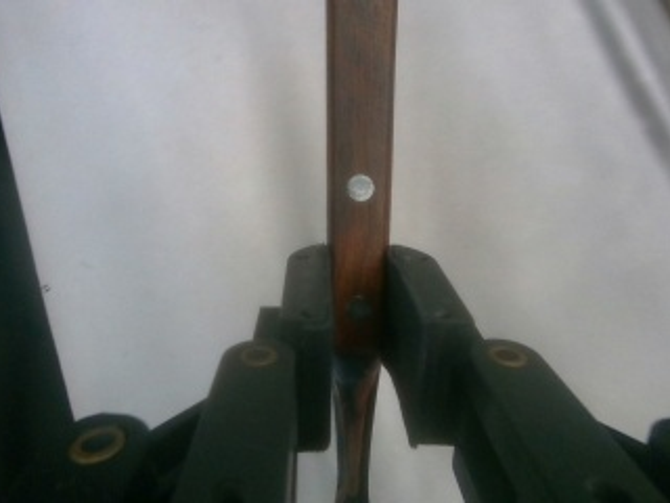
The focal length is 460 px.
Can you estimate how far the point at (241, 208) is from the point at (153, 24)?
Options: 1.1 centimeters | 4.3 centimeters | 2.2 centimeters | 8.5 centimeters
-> 8.5 centimeters
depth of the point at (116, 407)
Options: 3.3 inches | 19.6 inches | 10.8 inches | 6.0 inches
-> 6.0 inches
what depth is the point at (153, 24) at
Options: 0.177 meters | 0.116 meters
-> 0.177 meters
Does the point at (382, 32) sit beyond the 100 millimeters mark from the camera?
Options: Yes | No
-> No
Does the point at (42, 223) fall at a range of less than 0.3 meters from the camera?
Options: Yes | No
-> Yes
